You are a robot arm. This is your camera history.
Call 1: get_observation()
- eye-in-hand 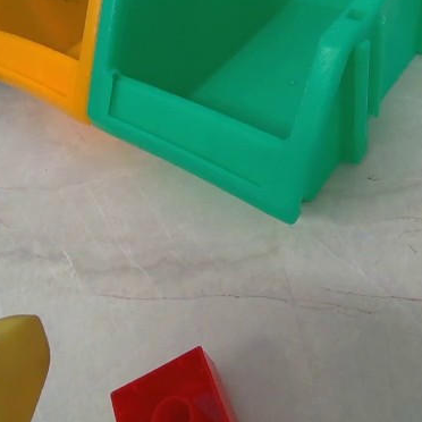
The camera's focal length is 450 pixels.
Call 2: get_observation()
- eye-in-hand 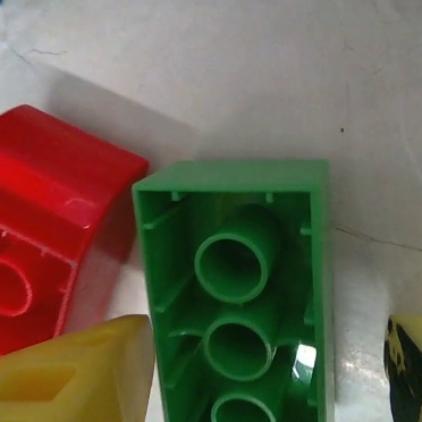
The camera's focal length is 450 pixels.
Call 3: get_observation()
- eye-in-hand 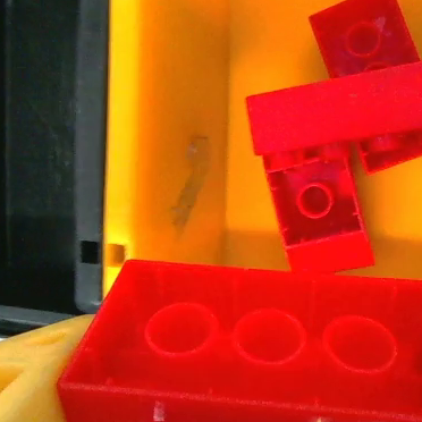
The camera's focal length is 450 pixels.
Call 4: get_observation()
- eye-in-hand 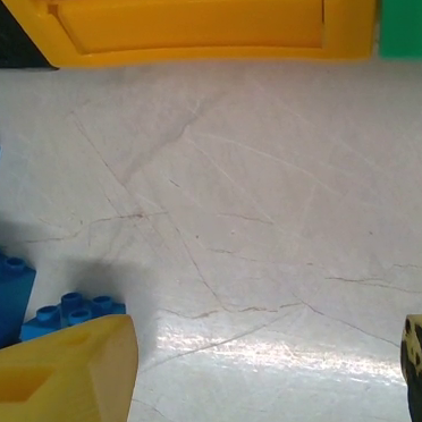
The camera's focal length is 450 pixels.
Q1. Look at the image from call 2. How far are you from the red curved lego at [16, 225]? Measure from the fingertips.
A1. Distance from the claw tips to the red curved lego at [16, 225] is estimated at 2.2 in.

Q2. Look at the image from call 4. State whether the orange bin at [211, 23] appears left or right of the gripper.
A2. The lateral correction needed for the orange bin at [211, 23] is to the left.

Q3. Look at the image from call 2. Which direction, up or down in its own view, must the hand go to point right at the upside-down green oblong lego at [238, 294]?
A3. Seen from the hand camera, aiming at the upside-down green oblong lego at [238, 294] calls for a shift up.

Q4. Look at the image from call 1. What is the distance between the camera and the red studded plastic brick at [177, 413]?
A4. The camera's distance to the red studded plastic brick at [177, 413] comes out to 5.4 in.

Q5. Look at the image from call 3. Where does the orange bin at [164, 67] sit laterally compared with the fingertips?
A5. The side offset from the fingertips to the orange bin at [164, 67] works out to 1.3 in left.

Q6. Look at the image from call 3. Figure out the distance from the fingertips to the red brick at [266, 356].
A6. Straight-line range from the fingertips to the red brick at [266, 356]: 0.7 in.

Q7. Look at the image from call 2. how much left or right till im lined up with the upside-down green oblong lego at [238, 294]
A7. The side-to-side move that centers the gripper on the upside-down green oblong lego at [238, 294] is 0.2 in left.

